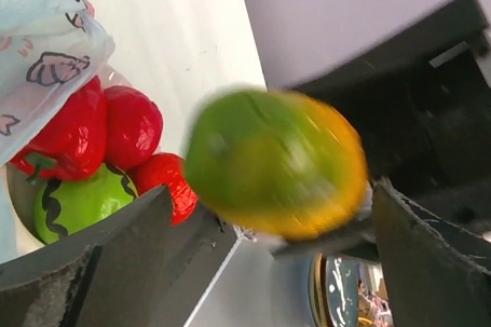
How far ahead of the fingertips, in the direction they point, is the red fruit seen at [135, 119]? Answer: The red fruit seen at [135, 119] is 16.6 centimeters ahead.
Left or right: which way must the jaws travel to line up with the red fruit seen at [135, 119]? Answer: From what I can see, left.
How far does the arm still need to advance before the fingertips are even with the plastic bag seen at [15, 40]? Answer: 15.9 centimeters from the fingertips.
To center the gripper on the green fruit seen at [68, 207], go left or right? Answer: Left, judging by the image.
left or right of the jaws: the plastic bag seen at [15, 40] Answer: Left, no doubt.
